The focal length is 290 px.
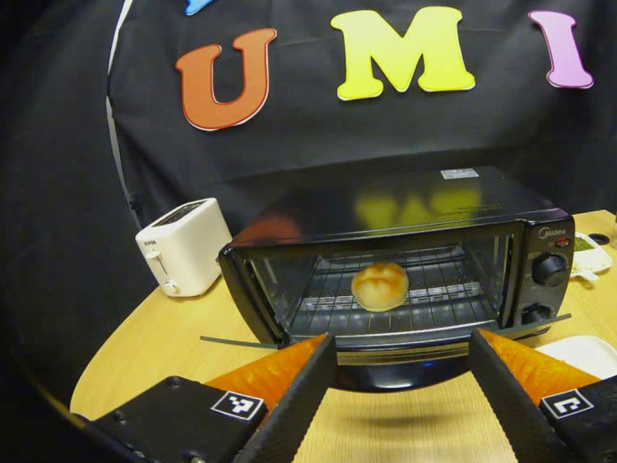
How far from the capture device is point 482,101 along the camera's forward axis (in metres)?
0.497

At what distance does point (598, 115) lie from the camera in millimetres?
390

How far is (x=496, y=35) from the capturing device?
42.0 centimetres

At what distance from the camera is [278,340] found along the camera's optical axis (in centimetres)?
31.0

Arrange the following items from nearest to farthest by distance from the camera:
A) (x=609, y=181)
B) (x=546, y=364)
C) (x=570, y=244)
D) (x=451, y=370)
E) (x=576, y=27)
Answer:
1. (x=546, y=364)
2. (x=570, y=244)
3. (x=451, y=370)
4. (x=576, y=27)
5. (x=609, y=181)

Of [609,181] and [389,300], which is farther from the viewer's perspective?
[609,181]

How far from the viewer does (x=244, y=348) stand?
37.7 cm

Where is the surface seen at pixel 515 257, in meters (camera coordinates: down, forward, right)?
(0.028, 0.192, 0.167)

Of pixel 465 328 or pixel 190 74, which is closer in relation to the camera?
pixel 465 328

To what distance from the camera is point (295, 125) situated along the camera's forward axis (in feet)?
2.050

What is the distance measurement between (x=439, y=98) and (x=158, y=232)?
647 mm

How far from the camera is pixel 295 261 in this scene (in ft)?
1.223

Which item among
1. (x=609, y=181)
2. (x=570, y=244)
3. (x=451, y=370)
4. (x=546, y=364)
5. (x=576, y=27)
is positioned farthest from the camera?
(x=609, y=181)

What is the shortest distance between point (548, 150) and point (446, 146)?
0.276 metres

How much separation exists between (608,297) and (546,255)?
226 mm

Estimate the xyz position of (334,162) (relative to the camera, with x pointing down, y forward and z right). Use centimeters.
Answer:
(-17.5, 63.8, 5.4)

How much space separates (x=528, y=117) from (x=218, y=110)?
0.763 metres

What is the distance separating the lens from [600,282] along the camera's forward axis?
251 mm

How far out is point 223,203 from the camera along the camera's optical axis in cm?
74.6

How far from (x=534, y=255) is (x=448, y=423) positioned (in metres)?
0.201

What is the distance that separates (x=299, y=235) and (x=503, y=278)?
0.616 feet

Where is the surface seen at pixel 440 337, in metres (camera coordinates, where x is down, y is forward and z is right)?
(0.128, 0.257, 0.127)

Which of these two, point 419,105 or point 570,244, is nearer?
point 570,244
